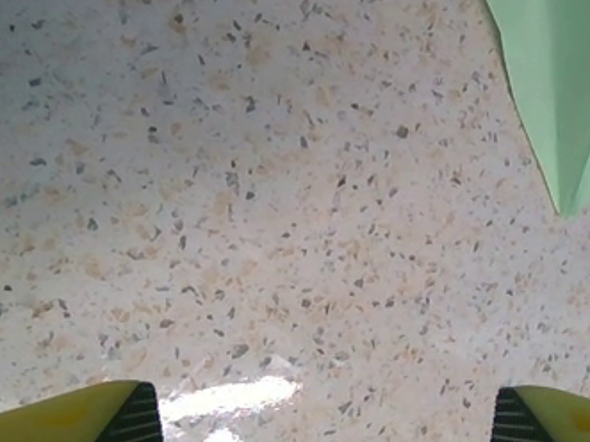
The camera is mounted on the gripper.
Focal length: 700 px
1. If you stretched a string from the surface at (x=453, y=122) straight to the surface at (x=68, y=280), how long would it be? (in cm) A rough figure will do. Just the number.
11
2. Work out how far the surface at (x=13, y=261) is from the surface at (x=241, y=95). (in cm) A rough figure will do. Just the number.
6
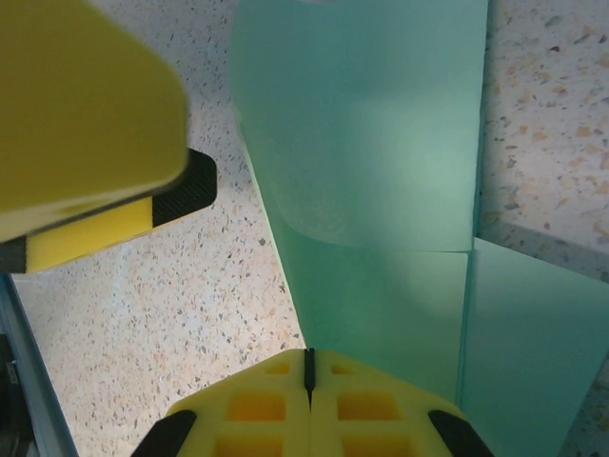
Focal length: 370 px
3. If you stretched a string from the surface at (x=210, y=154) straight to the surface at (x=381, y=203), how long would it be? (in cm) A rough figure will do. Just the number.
12
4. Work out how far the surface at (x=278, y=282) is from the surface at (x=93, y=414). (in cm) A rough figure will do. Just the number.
19
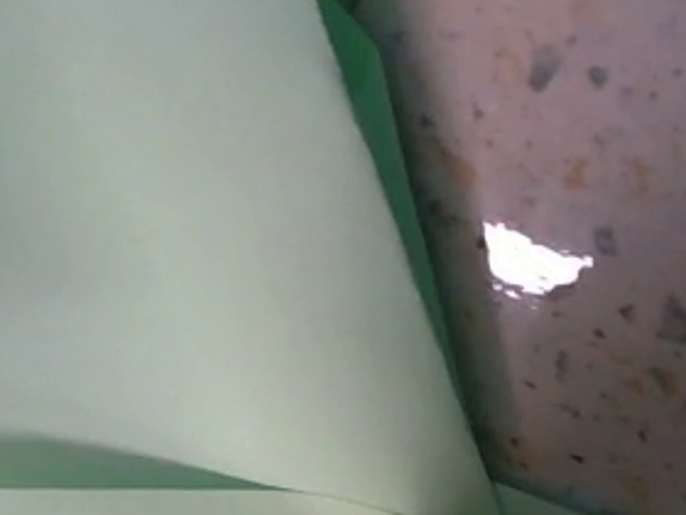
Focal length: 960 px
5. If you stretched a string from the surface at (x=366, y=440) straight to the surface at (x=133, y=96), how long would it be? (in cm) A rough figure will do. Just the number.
4
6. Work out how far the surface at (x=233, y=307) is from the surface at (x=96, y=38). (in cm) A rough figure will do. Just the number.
3
